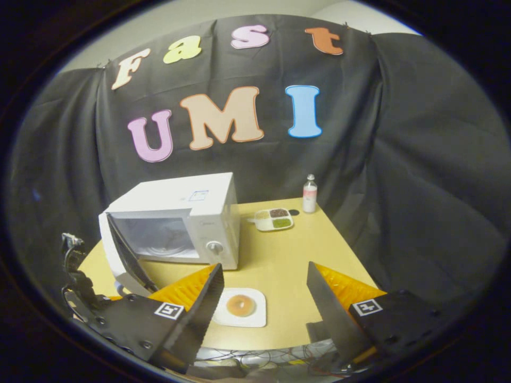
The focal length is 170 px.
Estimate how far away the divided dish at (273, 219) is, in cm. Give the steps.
Actual size ≈ 18.5 cm
Opposite edges: (250, 222), (291, 217)
Size in pixels = √((291 - 250)² + (222 - 217)²) = 41 px
Depth = focal length · actual size / size in pixels = 170 · 18.5 / 41 = 76.7 cm
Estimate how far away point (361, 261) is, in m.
0.943
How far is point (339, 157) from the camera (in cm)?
81.8
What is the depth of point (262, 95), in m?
0.639
